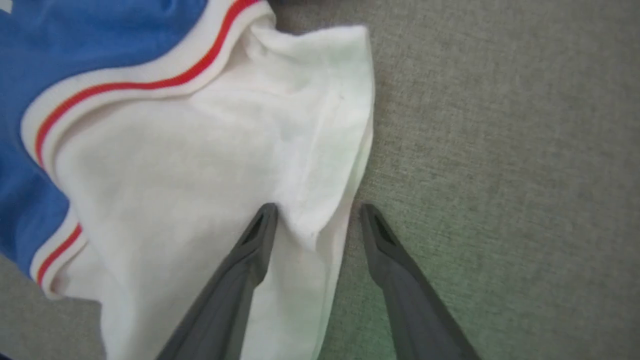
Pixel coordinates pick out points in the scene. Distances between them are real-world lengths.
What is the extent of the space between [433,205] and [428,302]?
0.042 meters

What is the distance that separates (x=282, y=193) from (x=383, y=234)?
0.041 meters

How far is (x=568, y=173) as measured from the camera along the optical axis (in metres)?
0.099

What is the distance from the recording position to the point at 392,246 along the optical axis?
8.6cm

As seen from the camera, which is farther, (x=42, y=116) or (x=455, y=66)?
(x=455, y=66)

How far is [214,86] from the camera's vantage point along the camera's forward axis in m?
0.096

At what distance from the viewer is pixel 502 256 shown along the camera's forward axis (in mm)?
96

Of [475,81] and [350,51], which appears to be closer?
[350,51]

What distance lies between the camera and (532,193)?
0.321 ft

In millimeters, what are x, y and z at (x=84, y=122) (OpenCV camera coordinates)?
(-80, -19, 82)

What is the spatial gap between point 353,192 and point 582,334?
113 millimetres

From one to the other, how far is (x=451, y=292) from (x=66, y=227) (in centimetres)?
15.8

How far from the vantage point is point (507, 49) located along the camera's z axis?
0.357ft

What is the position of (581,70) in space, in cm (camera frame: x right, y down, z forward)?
(12.2, -5.0, 10.8)

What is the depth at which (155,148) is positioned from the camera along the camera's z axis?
89 millimetres

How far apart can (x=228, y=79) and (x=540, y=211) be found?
0.441 ft

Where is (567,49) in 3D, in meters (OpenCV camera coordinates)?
(0.117, -0.060, 0.110)

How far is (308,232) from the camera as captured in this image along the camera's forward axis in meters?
0.088

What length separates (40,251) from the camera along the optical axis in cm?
9.3

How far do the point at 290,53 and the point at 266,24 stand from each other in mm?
20

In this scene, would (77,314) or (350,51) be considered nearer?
(350,51)
